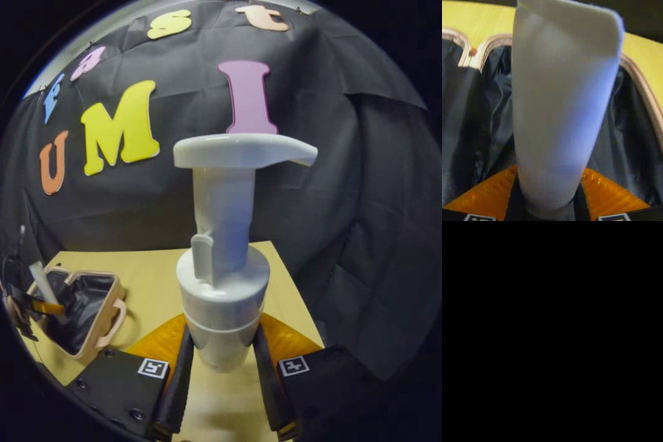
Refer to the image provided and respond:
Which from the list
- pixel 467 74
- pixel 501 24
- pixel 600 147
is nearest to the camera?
pixel 467 74

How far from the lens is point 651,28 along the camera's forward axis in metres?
0.455

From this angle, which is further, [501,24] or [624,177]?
[501,24]

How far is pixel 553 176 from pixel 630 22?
19.83 inches

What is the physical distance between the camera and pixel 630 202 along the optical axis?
92 mm

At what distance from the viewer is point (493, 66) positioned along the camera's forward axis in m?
0.212

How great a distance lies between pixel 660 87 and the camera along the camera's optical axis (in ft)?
1.205

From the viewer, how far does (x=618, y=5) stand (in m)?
0.386

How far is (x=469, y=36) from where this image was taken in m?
0.293

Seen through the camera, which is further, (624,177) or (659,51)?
(659,51)

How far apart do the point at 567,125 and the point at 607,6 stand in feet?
1.476

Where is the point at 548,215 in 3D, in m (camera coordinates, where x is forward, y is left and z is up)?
(0.126, 0.003, -0.090)

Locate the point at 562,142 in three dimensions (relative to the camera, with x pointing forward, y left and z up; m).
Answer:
(0.072, -0.004, -0.014)

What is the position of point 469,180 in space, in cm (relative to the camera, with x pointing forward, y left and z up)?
(13.8, 6.6, -6.6)

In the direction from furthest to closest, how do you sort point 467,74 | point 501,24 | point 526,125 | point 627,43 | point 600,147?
point 627,43
point 501,24
point 600,147
point 467,74
point 526,125

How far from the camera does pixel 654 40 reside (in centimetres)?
49.7

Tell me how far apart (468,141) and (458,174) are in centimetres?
3.3

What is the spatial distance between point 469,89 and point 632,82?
7.84 inches

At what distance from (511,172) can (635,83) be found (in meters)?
0.195

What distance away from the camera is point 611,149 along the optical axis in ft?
0.705

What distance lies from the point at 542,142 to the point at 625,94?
204 millimetres

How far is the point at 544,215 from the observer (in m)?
0.126

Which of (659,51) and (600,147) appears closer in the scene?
(600,147)
